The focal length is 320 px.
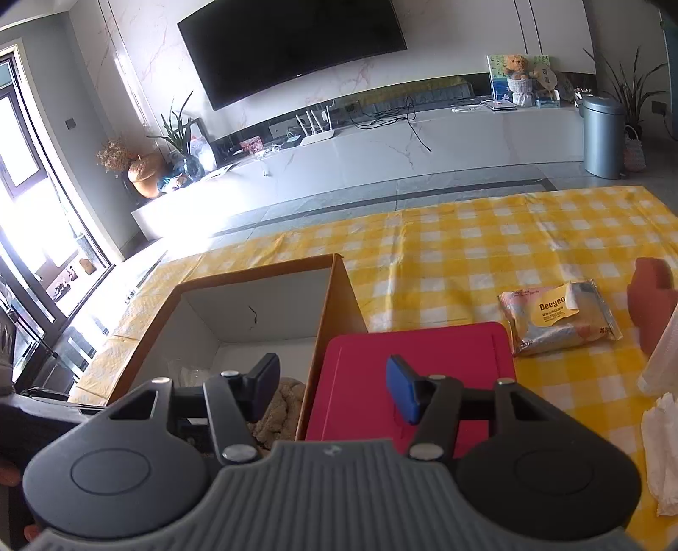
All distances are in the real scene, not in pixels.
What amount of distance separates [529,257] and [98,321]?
7.547 ft

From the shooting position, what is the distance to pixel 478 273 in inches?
14.07

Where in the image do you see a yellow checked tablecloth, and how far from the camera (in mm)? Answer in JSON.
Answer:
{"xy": [487, 237], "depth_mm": 401}

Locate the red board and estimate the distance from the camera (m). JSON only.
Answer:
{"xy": [452, 353], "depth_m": 0.166}

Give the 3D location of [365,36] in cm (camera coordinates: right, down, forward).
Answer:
(15.4, -122.4, 119.9)

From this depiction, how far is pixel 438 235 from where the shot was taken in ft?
1.431

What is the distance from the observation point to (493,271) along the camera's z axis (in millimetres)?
352

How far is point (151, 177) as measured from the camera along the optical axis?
6.165ft

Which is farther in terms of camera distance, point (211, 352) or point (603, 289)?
point (211, 352)

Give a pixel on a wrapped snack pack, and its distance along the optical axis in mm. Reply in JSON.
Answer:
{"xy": [559, 318], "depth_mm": 244}

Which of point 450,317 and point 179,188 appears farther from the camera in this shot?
point 179,188

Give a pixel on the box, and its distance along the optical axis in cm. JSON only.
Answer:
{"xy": [334, 305], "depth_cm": 24.8}

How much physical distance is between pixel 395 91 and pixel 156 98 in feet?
5.110

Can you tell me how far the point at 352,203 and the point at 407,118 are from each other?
522mm

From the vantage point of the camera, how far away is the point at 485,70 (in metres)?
1.249

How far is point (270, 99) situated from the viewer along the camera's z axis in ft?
5.268

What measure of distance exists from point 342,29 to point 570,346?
64.59 inches

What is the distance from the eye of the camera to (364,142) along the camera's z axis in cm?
147.2

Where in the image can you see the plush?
(284, 407)

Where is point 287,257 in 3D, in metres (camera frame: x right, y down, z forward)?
(-0.076, -0.048, 0.522)

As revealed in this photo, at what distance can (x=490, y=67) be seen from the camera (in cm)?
121.4

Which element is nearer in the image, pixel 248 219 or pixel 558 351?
pixel 558 351
